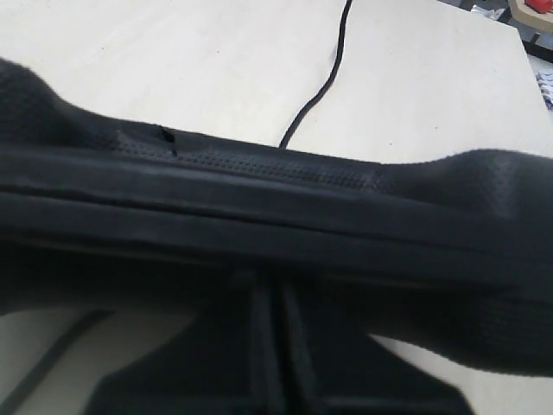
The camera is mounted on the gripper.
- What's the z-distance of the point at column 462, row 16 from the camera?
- 73.9 cm
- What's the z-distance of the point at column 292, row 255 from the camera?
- 8.6 cm
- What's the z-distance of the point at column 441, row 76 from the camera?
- 56.2 cm
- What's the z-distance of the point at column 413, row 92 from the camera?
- 51.9 cm
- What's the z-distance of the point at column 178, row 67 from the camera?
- 45.6 cm
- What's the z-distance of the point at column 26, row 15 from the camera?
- 46.7 cm
